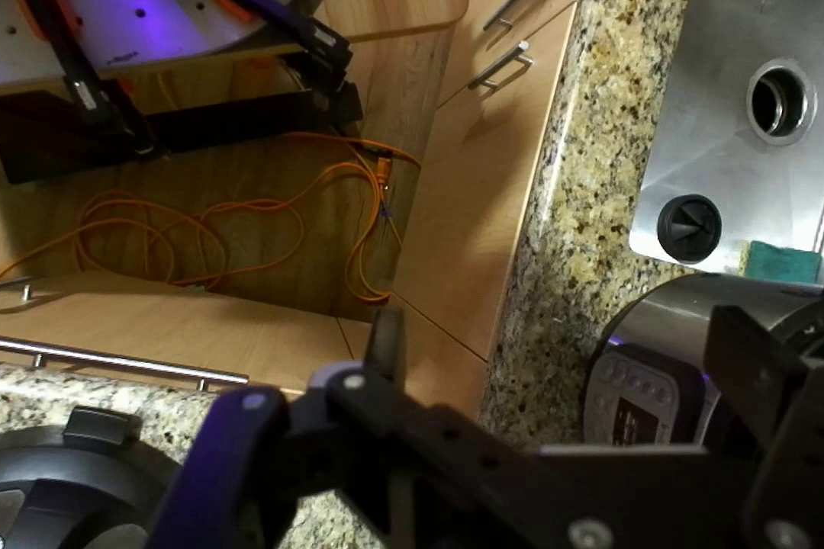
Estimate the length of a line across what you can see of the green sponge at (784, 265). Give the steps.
Physical size ≈ 9.9 cm
Opposite edges: (744, 257), (818, 272)
Apparent size = √((818 - 744)² + (272 - 257)²) = 76 px
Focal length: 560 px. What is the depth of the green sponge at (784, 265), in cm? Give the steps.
Distance = focal length × physical size / apparent size = 560 × 9.9 / 76 = 72.9 cm
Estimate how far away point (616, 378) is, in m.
0.424
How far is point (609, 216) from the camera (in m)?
0.506
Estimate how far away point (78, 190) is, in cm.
105.6
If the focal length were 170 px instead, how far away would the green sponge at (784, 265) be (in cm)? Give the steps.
Distance = focal length × physical size / apparent size = 170 × 9.9 / 76 = 22.1 cm
